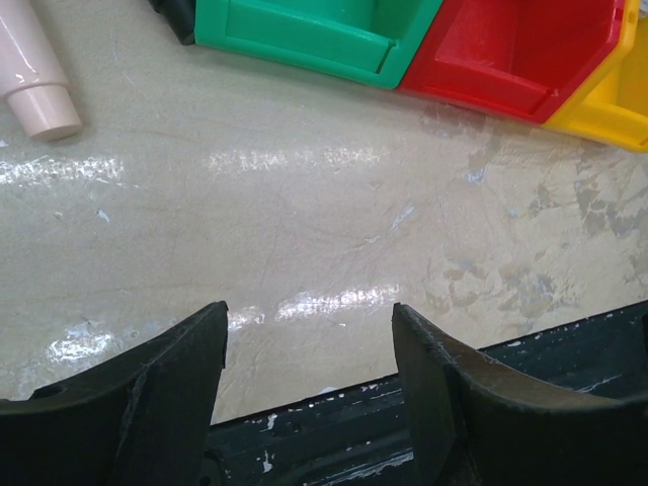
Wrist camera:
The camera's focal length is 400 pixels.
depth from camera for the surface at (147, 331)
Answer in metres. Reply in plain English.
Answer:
Relative to the camera, the surface at (147, 331) sits at a depth of 0.237 m.
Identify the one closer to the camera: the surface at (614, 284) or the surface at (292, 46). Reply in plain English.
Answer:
Between the surface at (614, 284) and the surface at (292, 46), the one more in the foreground is the surface at (292, 46).
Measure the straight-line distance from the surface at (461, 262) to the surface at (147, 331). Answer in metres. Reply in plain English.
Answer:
From the surface at (461, 262) to the surface at (147, 331) it is 0.228 m.
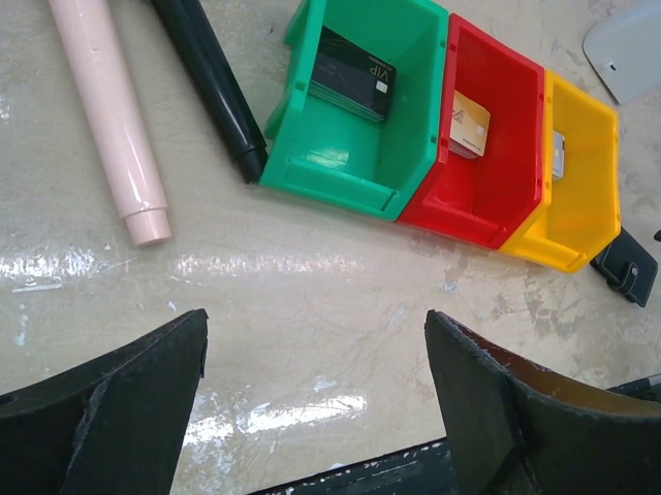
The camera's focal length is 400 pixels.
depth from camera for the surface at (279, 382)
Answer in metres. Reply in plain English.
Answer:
Relative to the camera, the surface at (279, 382) sits at a depth of 0.315 m.
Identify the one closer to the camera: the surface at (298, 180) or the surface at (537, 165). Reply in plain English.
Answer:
Between the surface at (298, 180) and the surface at (537, 165), the one more in the foreground is the surface at (298, 180).
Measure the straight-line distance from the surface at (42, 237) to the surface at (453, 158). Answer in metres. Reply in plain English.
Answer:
From the surface at (42, 237) to the surface at (453, 158) it is 0.365 m.
